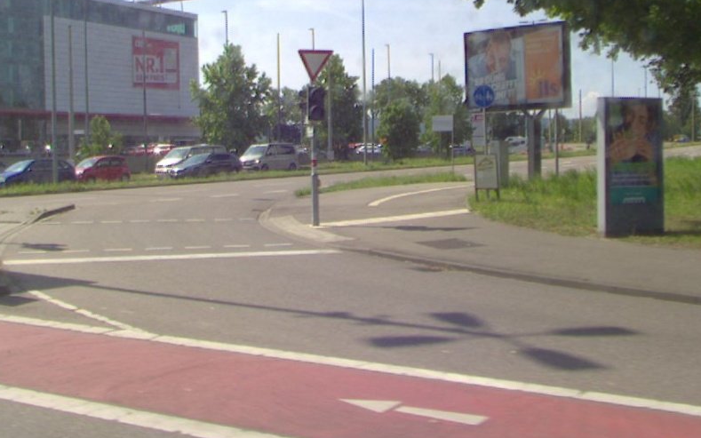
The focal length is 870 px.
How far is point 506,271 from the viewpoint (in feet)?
40.9

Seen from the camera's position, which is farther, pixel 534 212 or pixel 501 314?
pixel 534 212

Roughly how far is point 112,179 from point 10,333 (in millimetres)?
30794

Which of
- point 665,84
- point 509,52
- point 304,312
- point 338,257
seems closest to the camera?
point 304,312

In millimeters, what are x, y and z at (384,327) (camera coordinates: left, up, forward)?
(-315, -1009, 8579)

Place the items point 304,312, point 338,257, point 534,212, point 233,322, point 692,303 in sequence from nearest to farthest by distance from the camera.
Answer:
point 233,322 → point 304,312 → point 692,303 → point 338,257 → point 534,212

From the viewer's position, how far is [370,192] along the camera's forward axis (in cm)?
2981

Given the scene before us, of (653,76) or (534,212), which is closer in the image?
(534,212)

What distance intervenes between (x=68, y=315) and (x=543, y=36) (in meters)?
24.2

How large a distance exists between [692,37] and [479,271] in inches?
264

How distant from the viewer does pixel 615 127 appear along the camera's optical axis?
15854mm

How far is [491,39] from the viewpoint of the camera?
31.1 m

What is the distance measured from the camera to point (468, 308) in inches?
385

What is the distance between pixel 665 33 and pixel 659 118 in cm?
155

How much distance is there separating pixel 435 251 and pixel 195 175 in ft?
101

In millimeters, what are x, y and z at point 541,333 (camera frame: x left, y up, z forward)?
(-1774, -1027, 8394)

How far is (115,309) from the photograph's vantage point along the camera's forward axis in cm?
932

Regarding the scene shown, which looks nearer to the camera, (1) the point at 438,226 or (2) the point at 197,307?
(2) the point at 197,307

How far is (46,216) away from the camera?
71.4ft

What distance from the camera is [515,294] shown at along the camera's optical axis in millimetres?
10768

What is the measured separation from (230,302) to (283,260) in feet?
13.6

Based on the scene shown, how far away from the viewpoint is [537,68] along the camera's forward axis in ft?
99.3

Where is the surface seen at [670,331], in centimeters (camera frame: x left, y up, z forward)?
(-302, -102, 858)
